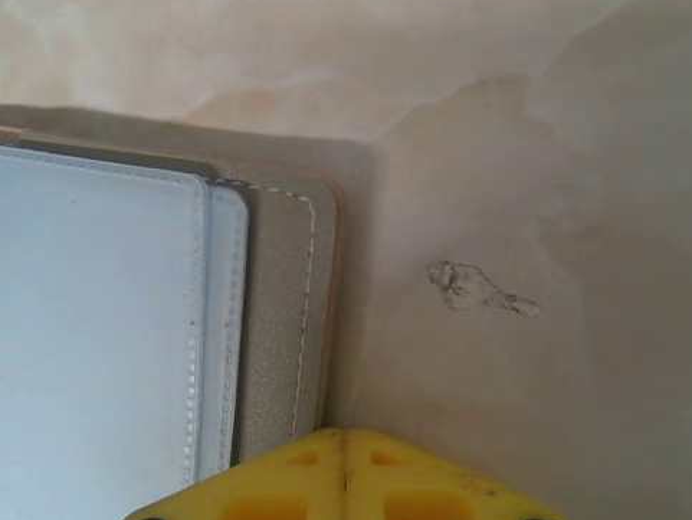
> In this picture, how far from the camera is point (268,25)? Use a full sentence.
Looking through the camera, point (268,25) is about 8.6 centimeters away.
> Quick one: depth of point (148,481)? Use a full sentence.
The depth of point (148,481) is 9.6 centimeters.
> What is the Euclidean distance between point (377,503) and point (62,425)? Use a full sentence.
The distance of point (377,503) from point (62,425) is about 6.1 centimeters.
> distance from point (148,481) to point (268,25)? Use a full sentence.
The 3D distance between point (148,481) and point (268,25) comes to 7.7 centimeters.
